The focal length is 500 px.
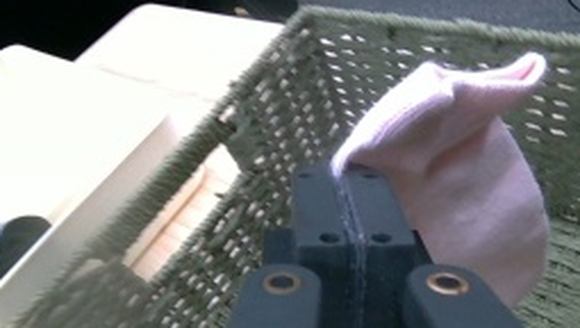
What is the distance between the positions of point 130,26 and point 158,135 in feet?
1.139

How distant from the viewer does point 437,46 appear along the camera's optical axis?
0.246m

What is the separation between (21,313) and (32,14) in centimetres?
134.5

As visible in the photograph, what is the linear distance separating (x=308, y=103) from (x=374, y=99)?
0.135ft

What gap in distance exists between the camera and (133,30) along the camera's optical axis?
2.021 feet

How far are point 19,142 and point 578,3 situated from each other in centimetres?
135.7

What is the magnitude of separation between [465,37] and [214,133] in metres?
0.131

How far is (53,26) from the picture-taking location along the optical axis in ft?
4.512

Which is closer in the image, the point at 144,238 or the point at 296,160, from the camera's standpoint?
the point at 296,160

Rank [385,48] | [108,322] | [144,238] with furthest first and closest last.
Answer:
[144,238] > [385,48] > [108,322]

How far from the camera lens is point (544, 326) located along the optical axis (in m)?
0.240

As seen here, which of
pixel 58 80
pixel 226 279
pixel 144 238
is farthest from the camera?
pixel 58 80

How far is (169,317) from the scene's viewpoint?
0.271 metres

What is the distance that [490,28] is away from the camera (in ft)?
0.733

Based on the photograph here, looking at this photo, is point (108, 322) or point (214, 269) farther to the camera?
point (214, 269)

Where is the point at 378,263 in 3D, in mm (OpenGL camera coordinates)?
(14, -15, -75)

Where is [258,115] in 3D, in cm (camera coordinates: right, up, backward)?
(-1.8, 2.7, -27.7)

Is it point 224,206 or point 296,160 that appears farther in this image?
point 296,160

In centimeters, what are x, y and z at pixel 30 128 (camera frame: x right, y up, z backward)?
(-26.3, 3.6, -50.1)

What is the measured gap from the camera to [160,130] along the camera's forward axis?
337 millimetres

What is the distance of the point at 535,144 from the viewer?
25.2 cm

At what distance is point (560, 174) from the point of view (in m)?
0.256

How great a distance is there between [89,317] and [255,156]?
0.394 feet
